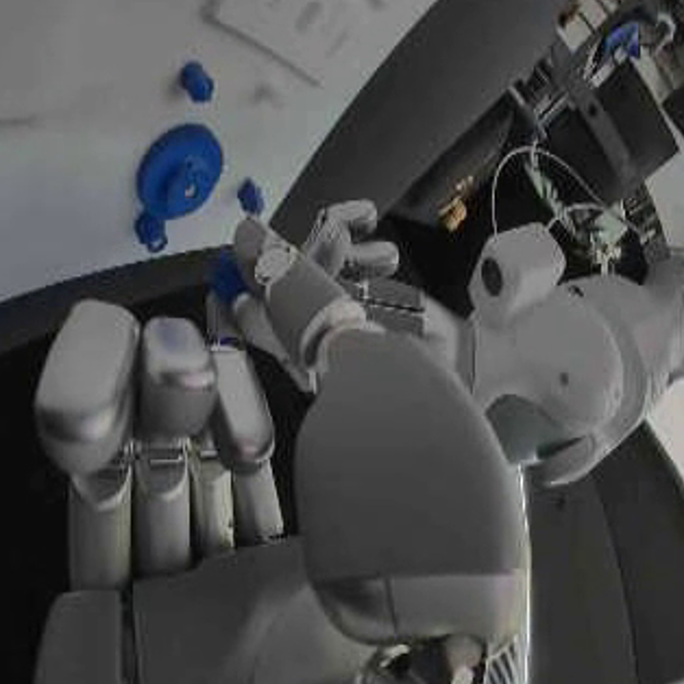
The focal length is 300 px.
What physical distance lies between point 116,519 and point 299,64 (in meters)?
0.220

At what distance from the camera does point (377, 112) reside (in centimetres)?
29.6

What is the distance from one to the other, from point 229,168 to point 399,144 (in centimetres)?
28.6

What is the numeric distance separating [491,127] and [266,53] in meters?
1.429

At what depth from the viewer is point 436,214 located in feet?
5.371

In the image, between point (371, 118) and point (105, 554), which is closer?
point (105, 554)

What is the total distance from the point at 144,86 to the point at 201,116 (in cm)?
4.5

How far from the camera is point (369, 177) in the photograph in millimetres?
431

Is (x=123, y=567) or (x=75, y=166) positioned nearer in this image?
(x=123, y=567)

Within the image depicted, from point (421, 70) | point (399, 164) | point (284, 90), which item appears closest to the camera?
point (284, 90)

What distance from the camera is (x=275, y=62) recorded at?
154 mm

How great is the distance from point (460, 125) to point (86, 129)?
1.866 feet

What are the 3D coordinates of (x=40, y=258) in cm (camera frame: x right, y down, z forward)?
(-18.4, -4.8, 11.7)

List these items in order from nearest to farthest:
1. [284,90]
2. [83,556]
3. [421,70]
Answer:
[83,556] < [284,90] < [421,70]

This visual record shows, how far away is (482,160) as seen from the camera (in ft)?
4.047

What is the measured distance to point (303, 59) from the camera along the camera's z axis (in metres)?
0.163

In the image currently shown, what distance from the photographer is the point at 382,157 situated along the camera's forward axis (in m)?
0.401

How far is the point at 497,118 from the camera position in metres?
1.140

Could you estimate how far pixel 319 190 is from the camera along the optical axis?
1.173 ft

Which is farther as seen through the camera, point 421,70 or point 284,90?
point 421,70

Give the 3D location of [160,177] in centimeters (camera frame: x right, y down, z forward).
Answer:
(-10.5, -8.3, 14.6)

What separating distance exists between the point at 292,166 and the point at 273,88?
9.5 centimetres

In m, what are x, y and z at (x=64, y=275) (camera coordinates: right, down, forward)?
(-0.190, -0.043, 0.144)
